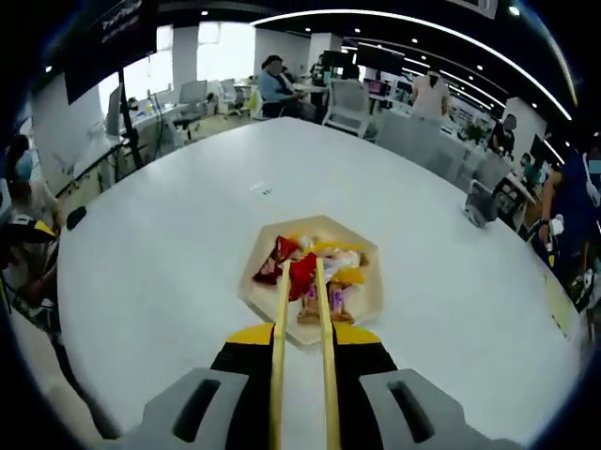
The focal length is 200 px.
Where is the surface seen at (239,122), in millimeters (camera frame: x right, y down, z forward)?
(-1248, -2135, 3308)

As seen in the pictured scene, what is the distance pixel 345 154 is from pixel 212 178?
1.445 ft

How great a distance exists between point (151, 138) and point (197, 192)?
2874 millimetres

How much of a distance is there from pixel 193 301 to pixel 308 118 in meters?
2.422

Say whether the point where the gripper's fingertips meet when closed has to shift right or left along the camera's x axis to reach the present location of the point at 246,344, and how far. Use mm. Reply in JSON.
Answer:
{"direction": "left", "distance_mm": 37}

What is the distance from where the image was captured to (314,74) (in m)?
3.198

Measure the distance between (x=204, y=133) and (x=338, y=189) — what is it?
11.072 feet

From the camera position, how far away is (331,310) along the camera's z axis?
0.234 metres

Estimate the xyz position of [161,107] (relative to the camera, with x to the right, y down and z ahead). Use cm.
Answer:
(-163.8, -143.8, 150.7)

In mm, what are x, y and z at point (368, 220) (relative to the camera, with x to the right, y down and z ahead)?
(137, -23, 406)

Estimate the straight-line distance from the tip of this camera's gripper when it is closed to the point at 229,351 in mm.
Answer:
74

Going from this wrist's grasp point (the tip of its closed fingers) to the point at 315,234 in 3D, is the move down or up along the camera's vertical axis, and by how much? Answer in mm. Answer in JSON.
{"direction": "up", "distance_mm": 50}

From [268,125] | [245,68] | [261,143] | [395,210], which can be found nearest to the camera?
[395,210]

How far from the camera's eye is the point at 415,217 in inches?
17.14

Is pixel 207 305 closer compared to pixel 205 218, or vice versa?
pixel 207 305

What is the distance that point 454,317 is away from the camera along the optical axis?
25.3cm

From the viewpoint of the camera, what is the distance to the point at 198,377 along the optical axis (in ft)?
0.153

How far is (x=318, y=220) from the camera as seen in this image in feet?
1.125

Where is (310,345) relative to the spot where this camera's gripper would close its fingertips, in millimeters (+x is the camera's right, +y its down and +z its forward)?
(-3, 91, 97)

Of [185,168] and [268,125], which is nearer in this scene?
[185,168]

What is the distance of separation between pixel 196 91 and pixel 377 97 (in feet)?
7.962

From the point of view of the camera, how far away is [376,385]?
0.150 feet

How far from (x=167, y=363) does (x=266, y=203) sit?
0.348 m

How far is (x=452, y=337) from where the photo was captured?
0.743 feet

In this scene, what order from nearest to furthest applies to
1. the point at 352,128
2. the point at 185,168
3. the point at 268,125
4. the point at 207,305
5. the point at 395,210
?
the point at 207,305, the point at 395,210, the point at 185,168, the point at 268,125, the point at 352,128

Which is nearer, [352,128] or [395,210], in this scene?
[395,210]

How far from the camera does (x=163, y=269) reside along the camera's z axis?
0.270 m
